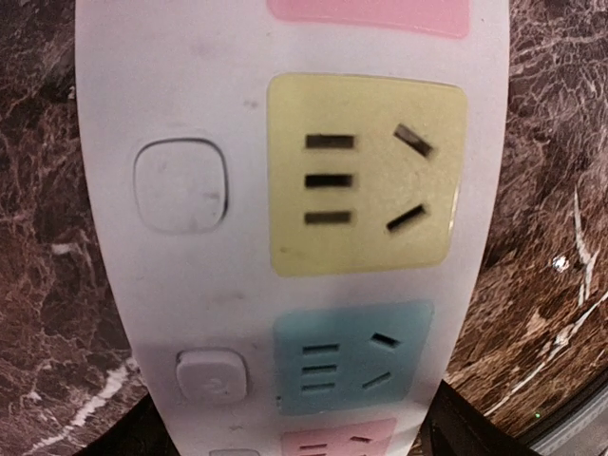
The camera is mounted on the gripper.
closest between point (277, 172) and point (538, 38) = point (277, 172)
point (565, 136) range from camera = 8.3 cm
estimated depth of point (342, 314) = 6.1 cm
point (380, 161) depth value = 5.0 cm
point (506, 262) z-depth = 10.0 cm
